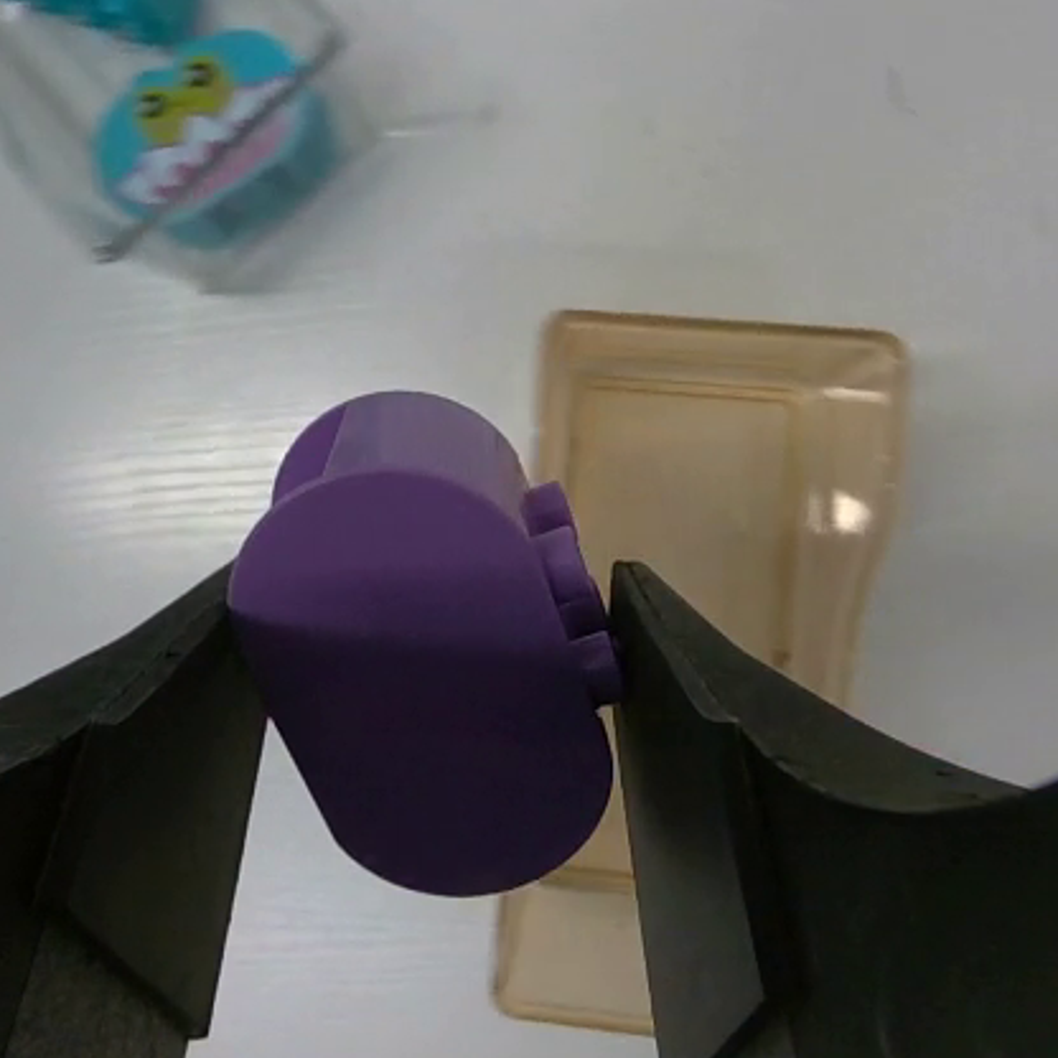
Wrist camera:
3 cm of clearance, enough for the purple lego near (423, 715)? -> no
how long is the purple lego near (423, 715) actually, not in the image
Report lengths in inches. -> It comes to about 2.8 in.
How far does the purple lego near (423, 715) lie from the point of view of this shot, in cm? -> I'd estimate 12.4 cm.
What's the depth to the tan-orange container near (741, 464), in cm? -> The depth is 28.1 cm.
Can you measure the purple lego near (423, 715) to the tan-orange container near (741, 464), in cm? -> They're about 17.9 cm apart.
